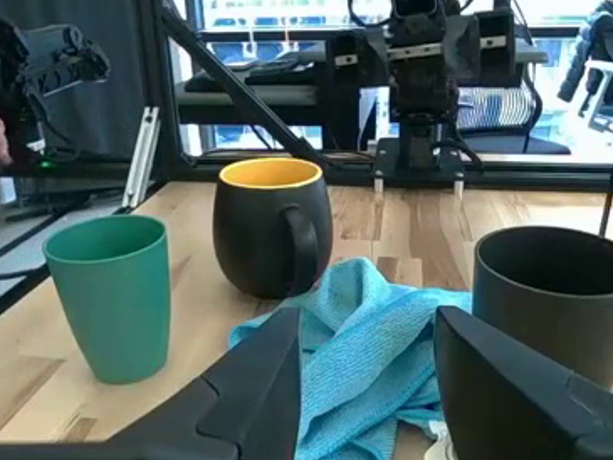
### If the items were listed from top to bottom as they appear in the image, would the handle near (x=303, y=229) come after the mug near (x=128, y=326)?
no

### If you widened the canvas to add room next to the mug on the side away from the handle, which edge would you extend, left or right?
left

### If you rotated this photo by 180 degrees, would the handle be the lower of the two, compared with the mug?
yes

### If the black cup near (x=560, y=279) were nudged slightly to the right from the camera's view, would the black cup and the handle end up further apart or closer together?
further apart

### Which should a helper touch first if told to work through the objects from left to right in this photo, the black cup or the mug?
the mug

